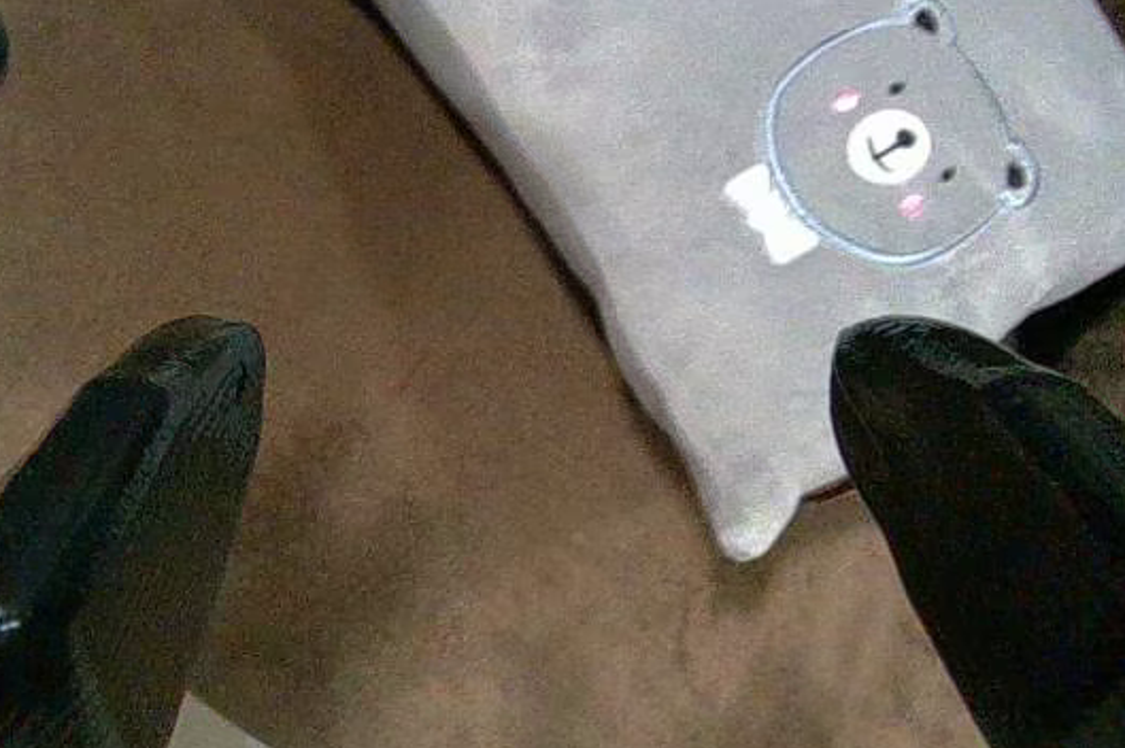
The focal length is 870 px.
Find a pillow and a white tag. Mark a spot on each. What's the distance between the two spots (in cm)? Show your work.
Pillow: pixel (794, 83), depth ≈ 23.4 cm
White tag: pixel (790, 241), depth ≈ 22.3 cm
Offset across the image ≈ 4.4 cm
Depth offset = 23.4 - 22.3 = 1.1 cm
Straight-line distance = sqrt(offset across the image^2 + depth offset^2) = sqrt(4.4^2 + 1.1^2) = 4.5 cm
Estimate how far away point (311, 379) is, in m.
0.32
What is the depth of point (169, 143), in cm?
36.5
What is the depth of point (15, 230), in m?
0.35
